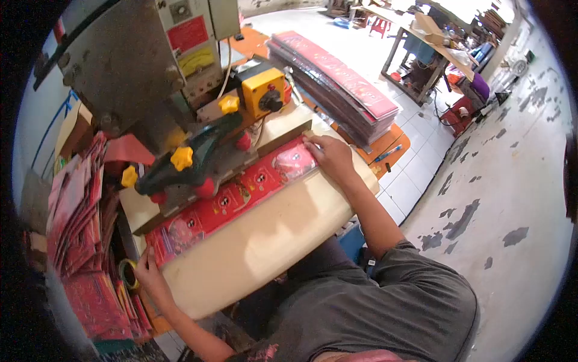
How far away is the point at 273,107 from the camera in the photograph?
0.315 meters

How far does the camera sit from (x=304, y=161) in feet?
1.567

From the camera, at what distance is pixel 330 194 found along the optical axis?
0.455 meters

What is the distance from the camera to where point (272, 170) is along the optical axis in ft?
1.510

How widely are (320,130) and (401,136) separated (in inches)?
11.83

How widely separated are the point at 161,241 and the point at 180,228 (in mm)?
74

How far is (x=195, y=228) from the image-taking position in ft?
1.278

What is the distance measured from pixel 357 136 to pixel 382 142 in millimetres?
90

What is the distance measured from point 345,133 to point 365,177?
151mm

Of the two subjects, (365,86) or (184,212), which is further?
(365,86)

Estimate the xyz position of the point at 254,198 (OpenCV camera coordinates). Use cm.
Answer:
(-9.8, 5.3, 43.1)

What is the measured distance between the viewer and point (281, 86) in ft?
1.006

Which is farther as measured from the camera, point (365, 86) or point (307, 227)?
point (365, 86)

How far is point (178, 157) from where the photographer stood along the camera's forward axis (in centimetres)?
22.8

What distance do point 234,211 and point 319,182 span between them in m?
0.220

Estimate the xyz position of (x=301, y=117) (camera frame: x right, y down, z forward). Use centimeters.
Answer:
(1.6, -17.5, 53.8)

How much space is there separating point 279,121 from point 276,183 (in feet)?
0.649

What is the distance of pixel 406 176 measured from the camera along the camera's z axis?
1459 mm

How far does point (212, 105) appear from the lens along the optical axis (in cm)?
33.7

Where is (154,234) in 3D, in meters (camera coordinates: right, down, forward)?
(-0.383, 0.158, 0.373)
